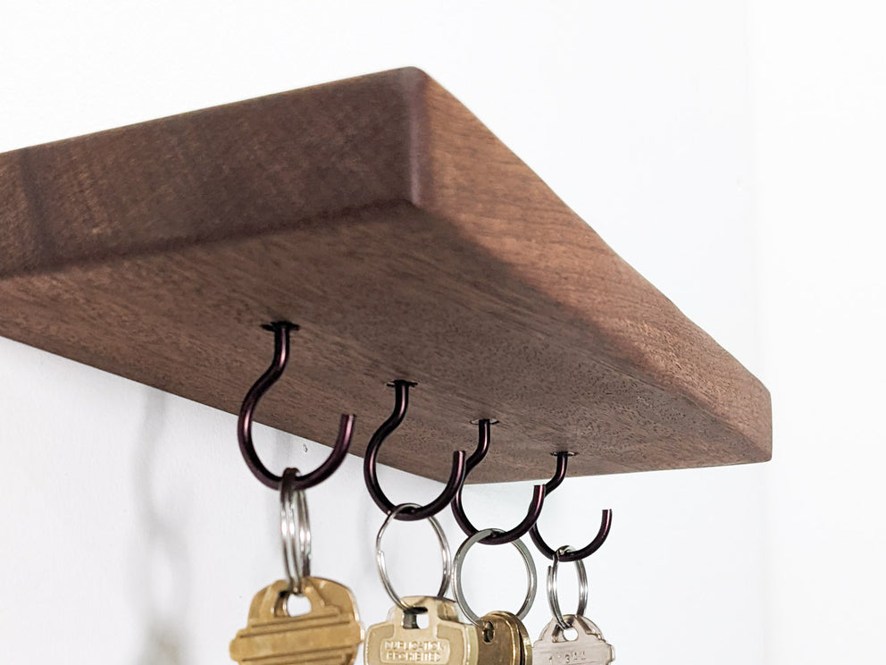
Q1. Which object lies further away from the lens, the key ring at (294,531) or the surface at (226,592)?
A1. the surface at (226,592)

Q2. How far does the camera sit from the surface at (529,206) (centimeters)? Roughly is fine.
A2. 29 cm

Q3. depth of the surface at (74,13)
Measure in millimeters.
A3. 357 mm

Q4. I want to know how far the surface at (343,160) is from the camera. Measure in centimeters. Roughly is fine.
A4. 26 cm

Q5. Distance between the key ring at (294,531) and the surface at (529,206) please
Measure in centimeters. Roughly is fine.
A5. 7 cm

